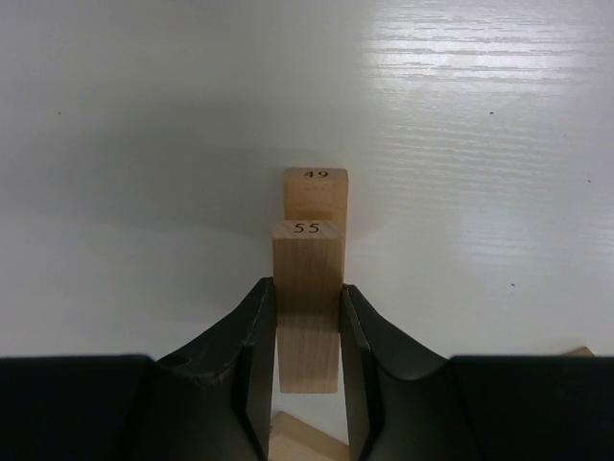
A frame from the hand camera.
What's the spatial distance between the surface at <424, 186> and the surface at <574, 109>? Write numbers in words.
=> Fifty-nine millimetres
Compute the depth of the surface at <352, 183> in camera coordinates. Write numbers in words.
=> One hundred fifty-three millimetres
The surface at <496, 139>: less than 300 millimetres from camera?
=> Yes
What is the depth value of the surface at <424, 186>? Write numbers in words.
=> One hundred fifty-three millimetres
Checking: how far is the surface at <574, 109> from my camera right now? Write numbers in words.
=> One hundred thirty-seven millimetres
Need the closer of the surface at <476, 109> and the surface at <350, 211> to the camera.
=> The surface at <476, 109>
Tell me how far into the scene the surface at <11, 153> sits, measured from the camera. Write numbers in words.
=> One hundred fifty-two millimetres
